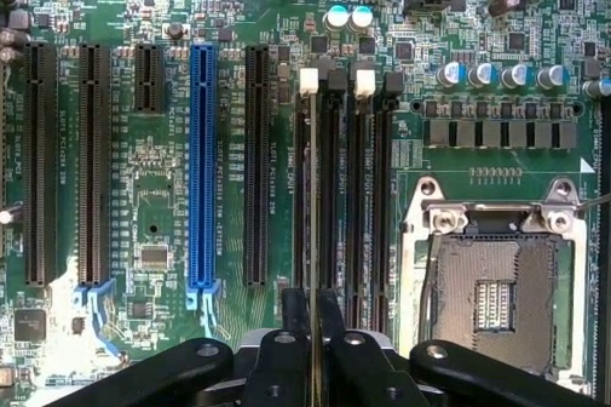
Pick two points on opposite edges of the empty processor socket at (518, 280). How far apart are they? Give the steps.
Actual size ≈ 7.7 cm
Edges: (400, 279), (584, 282)
Size in pixels = √((584 - 400)² + (282 - 279)²) = 184 px
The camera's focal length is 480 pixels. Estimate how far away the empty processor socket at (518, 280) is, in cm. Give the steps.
Distance from the camera = focal length × actual size / size in pixels = 480 × 7.7 / 184 = 20.1 cm
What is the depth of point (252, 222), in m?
0.184
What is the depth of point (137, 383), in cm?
8.7
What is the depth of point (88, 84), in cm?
17.6
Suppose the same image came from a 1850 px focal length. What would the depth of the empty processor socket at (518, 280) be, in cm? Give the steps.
Distance from the camera = focal length × actual size / size in pixels = 1850 × 7.7 / 184 = 77.4 cm
